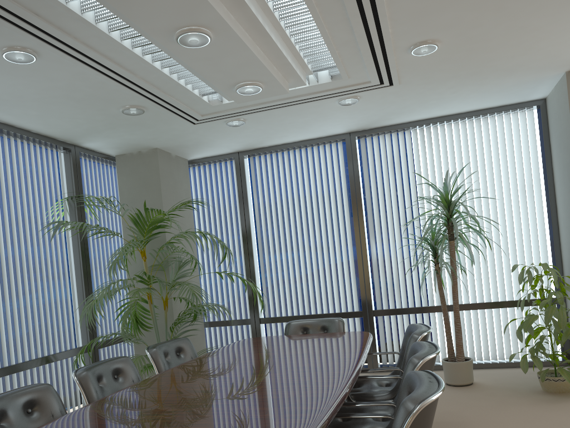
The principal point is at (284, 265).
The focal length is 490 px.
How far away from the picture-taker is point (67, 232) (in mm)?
5471

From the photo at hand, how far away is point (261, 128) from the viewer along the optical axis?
564 centimetres

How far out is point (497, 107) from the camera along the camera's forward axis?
18.7 ft

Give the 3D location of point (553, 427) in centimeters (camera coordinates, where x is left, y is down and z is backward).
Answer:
(-206, 124, -377)

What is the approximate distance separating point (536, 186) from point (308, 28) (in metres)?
3.64

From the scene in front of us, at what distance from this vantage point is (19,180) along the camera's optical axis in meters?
4.94

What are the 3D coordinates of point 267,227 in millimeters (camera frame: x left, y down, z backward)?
(239, -526, -6698)

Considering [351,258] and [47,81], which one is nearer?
[47,81]

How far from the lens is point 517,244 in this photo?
19.0 ft

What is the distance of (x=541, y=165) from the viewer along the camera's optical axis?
573 centimetres

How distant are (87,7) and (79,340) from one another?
12.2 ft

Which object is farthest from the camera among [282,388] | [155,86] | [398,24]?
[155,86]

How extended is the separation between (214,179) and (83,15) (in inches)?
154

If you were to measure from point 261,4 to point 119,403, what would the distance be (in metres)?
2.52

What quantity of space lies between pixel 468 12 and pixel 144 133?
347cm

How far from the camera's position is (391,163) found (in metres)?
6.16

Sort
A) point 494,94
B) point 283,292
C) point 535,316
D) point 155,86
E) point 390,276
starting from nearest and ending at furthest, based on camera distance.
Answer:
point 155,86 < point 535,316 < point 494,94 < point 390,276 < point 283,292

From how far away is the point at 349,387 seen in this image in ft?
8.90

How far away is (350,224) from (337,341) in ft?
8.19

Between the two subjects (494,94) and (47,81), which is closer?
(47,81)

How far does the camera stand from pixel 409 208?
6104 mm

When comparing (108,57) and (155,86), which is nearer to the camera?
(108,57)

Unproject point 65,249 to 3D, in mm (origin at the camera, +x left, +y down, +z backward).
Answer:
(2445, -182, -5480)
